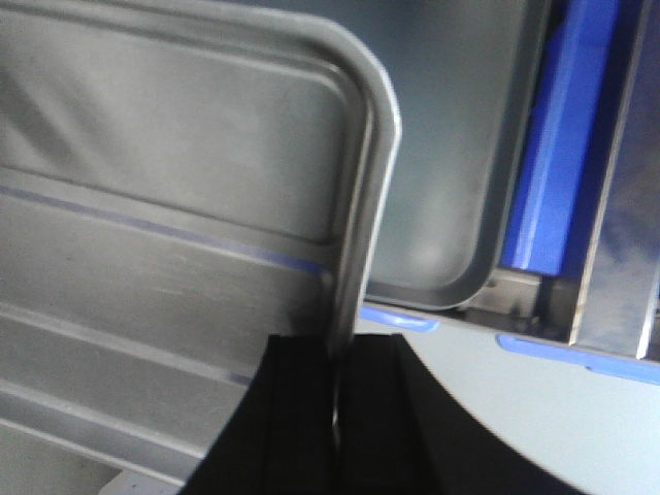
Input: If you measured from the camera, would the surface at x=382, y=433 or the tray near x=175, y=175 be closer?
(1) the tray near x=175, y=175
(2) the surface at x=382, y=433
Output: (2) the surface at x=382, y=433
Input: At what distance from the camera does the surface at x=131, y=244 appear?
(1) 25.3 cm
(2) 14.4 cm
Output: (2) 14.4 cm
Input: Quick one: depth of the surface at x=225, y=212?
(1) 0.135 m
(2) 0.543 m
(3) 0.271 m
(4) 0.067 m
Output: (1) 0.135 m
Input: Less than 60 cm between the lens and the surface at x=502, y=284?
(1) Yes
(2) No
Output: (1) Yes
